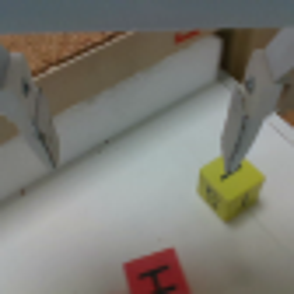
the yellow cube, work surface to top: 3.7 cm.
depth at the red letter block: 23.3 cm.
